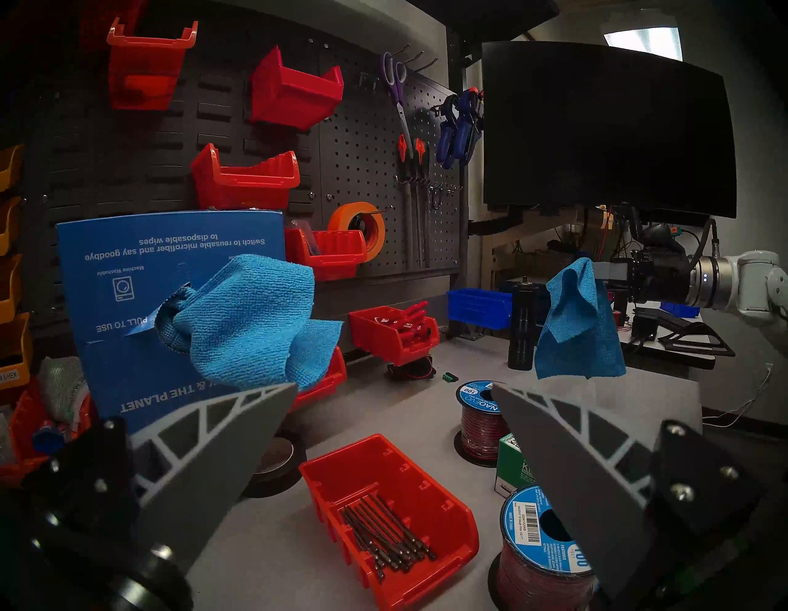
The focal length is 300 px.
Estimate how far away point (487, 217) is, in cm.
108.6
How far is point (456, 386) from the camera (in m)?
0.62
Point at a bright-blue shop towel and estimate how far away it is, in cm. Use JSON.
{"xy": [576, 324], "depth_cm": 38.9}
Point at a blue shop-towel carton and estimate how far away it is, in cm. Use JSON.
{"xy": [128, 272], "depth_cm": 19.7}
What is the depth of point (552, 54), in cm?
52.3
